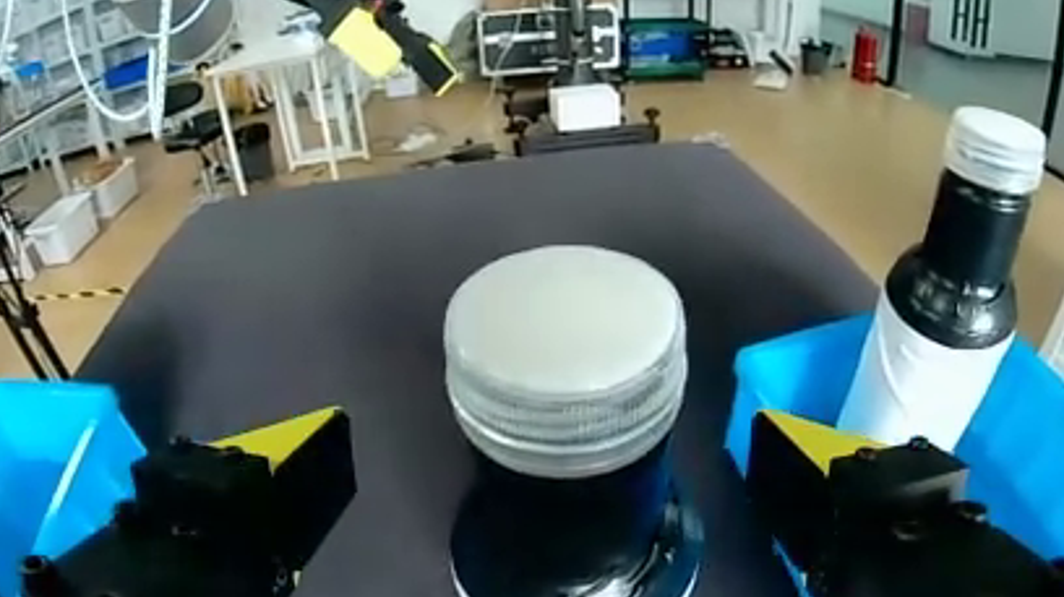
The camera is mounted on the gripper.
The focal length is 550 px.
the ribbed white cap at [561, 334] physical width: 0.036 m
